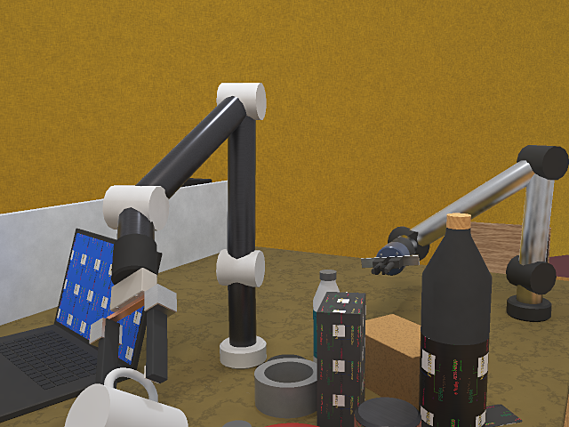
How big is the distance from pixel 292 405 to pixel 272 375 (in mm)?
87

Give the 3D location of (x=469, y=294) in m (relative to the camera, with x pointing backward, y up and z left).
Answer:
(-0.680, -0.098, -0.226)

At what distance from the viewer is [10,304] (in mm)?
1279

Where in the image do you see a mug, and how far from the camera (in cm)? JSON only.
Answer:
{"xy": [122, 406], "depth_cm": 58.4}

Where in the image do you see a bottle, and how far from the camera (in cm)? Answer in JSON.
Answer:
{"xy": [454, 331], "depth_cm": 68.9}

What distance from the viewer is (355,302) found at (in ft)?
2.659

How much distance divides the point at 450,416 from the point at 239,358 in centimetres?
40.9

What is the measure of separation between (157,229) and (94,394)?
0.280 m

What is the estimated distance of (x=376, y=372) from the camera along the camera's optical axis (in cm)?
89.4

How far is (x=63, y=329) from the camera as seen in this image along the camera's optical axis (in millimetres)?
1192

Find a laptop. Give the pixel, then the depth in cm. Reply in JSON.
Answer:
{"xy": [48, 350], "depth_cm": 108.0}

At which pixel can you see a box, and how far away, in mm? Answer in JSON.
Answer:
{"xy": [340, 358], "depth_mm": 776}

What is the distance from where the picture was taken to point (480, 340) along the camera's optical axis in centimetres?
69.5

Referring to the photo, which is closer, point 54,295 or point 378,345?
point 378,345

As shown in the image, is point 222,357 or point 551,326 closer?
point 222,357

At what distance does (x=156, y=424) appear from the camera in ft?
1.999

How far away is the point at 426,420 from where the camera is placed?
2.401 ft

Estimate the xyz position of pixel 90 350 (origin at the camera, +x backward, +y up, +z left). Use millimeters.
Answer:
(-1077, -254, 358)

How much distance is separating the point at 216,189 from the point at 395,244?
834 mm

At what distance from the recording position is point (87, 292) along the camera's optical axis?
3.761 ft

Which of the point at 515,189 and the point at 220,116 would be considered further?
the point at 515,189
